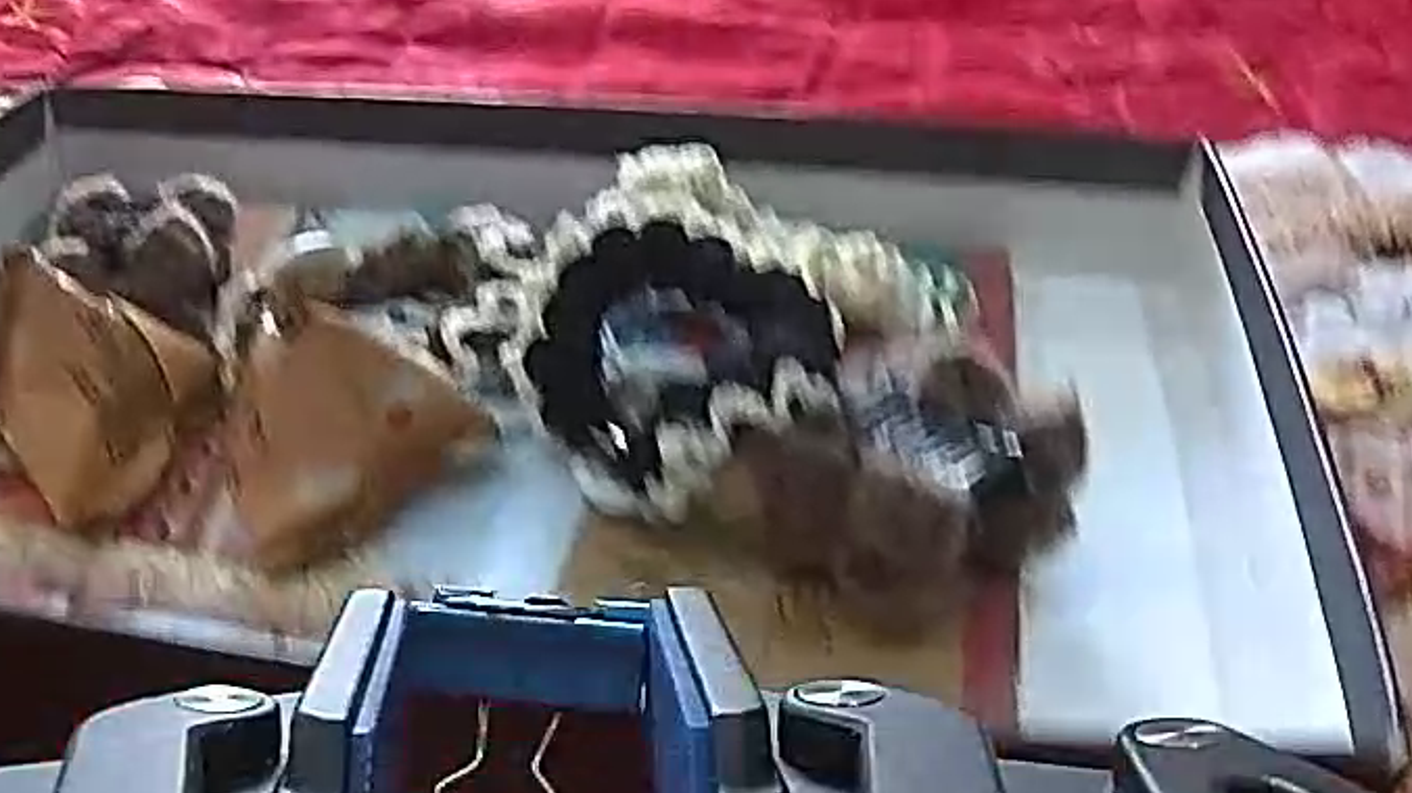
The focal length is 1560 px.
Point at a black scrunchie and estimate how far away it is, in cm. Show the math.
Location: (663, 318)
Endpoints: (540, 411), (774, 270)
Size in the image = √((774 - 540)² + (411 - 270)²) = 273 px
Physical size ≈ 5.3 cm
Depth = focal length × physical size / size in the image = 1560 × 5.3 / 273 = 30.3 cm
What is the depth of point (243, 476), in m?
0.283
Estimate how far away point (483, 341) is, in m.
0.328
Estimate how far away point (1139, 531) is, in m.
0.281
